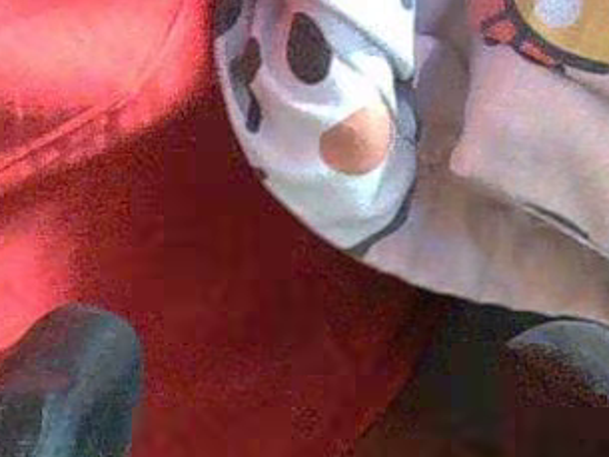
is the camera less than 60 cm away from the spot at (96, 264)
(Y/N) Y.
How far are the spot at (122, 420) and the spot at (378, 26) from each other? Approx. 19.3 cm.
depth from camera for the spot at (378, 26) Approx. 25.6 cm.
